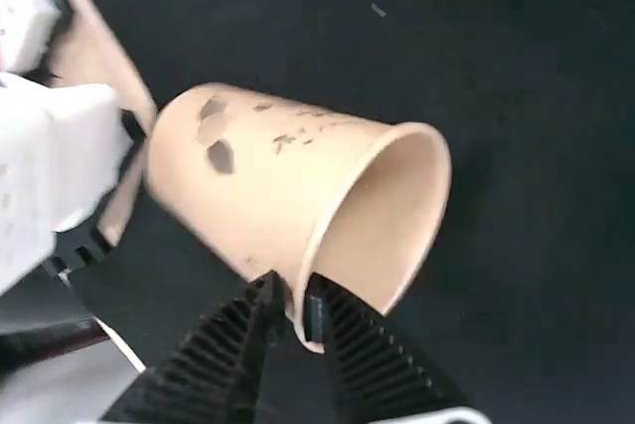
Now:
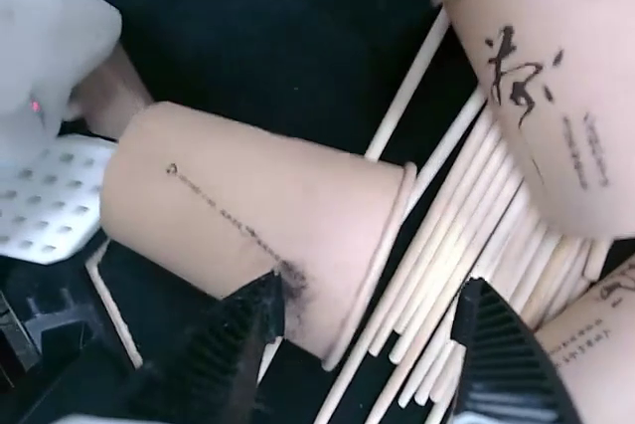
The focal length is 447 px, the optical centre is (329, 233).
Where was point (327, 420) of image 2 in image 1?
out of view
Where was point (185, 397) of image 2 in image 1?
on the gripper
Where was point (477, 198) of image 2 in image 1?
out of view
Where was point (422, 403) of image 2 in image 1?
out of view
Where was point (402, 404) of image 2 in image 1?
out of view
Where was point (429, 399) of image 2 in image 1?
out of view
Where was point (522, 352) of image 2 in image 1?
on the gripper
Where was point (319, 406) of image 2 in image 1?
out of view
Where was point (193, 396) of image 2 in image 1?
on the gripper
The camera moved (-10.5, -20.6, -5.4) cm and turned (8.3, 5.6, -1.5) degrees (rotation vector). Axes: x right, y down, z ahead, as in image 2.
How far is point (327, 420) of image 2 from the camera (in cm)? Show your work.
In image 1: out of view, so can't triangulate
Depth by eye ≈ 22.9 cm
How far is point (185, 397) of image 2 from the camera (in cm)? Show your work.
In image 1: it moves with the camera, so can't triangulate
Depth by eye ≈ 8.7 cm
